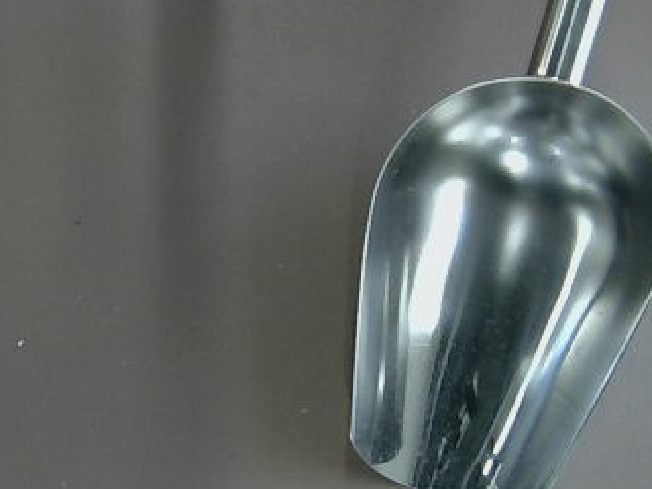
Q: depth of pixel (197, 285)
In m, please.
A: Its depth is about 0.338m.
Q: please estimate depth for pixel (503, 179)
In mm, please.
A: Roughly 330mm.
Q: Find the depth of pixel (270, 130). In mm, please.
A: Approximately 346mm.
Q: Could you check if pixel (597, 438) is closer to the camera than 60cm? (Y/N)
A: Y
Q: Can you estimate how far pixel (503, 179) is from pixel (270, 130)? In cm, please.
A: 8.8cm
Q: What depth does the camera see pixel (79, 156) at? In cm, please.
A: The camera is 34.0cm from pixel (79, 156).
